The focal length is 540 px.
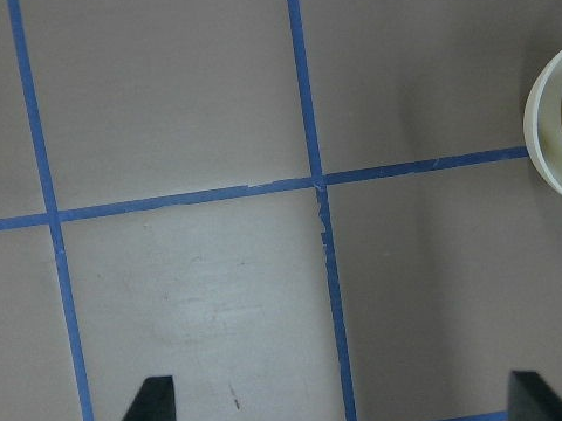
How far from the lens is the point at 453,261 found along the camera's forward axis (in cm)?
48.5

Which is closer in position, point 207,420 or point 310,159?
point 310,159

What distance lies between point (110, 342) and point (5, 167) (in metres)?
0.18

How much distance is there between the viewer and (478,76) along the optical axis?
1.521 ft

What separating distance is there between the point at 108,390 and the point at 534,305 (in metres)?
0.40

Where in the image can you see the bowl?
[541,149]

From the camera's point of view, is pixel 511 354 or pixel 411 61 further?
pixel 511 354

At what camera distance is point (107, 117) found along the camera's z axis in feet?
1.57

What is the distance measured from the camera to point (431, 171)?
0.47 meters

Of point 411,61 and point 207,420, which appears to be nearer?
point 411,61

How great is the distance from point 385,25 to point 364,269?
0.707 ft

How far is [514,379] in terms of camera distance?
143 mm

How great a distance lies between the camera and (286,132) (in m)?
0.48

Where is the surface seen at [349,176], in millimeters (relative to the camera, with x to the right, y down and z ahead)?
(61, -31, 478)

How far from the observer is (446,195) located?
0.48 m

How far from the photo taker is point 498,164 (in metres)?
0.47

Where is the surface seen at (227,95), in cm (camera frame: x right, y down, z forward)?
(-4.7, -10.1, 47.3)

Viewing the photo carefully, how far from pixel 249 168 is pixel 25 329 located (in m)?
0.25
